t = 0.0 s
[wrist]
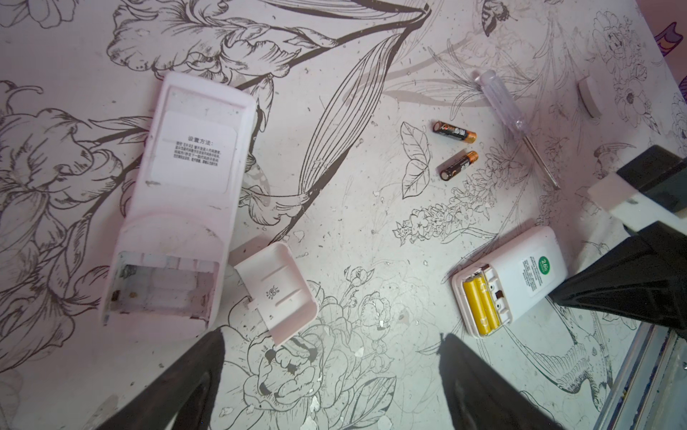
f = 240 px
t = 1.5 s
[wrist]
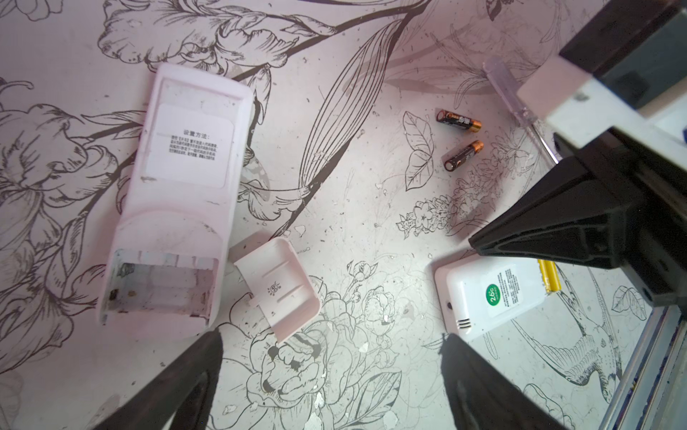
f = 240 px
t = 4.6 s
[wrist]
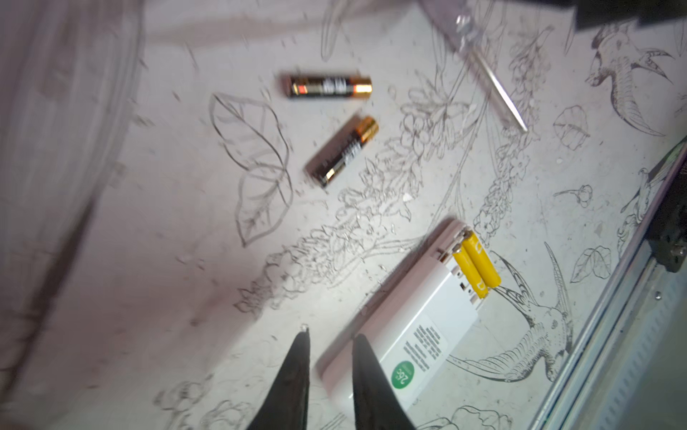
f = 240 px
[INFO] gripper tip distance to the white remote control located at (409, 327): 6.3cm
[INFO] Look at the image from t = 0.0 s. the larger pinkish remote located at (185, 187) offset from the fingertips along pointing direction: 7.2cm
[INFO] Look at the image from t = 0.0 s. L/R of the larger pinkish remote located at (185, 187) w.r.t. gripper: Left
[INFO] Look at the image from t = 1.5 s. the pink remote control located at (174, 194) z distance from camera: 13.6cm
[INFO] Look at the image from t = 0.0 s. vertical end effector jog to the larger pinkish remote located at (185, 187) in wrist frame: 3.6cm up
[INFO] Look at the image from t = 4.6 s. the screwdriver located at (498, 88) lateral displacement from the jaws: 11.8cm to the right
